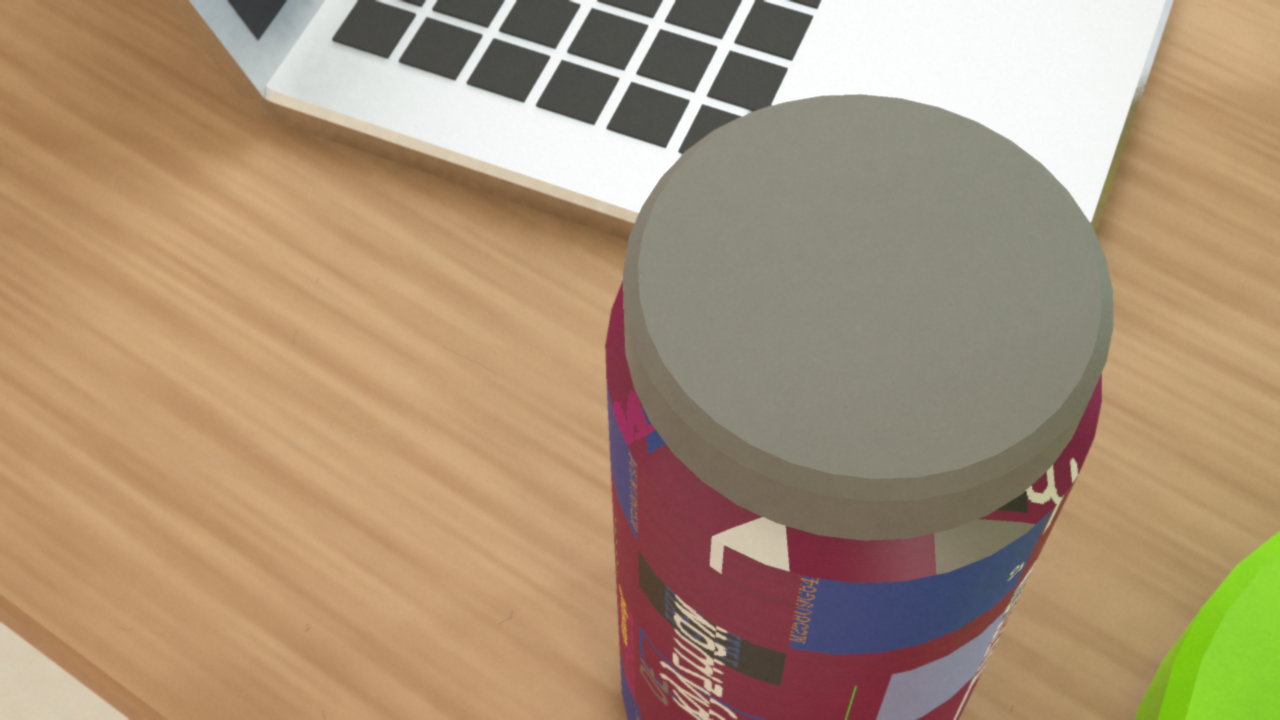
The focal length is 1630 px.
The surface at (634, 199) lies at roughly 38.8 centimeters from the camera.
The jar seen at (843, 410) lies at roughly 19.9 centimeters from the camera.
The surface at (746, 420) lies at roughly 19.8 centimeters from the camera.
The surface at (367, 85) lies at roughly 40.7 centimeters from the camera.
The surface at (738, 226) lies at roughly 21.3 centimeters from the camera.
